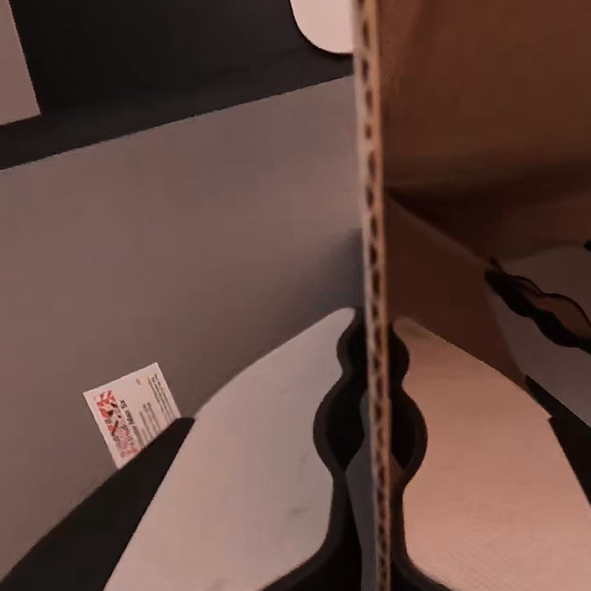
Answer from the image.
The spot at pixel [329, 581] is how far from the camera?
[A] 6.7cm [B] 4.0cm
[A] 6.7cm
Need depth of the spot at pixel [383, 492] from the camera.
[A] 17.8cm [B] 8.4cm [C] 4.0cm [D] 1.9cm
[B] 8.4cm
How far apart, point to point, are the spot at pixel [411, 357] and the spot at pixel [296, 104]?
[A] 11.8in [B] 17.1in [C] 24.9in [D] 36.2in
[A] 11.8in
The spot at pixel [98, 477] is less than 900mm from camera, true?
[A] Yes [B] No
[A] Yes
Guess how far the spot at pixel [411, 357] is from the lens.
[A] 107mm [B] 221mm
[A] 107mm
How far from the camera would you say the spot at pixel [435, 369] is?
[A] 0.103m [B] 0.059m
[A] 0.103m
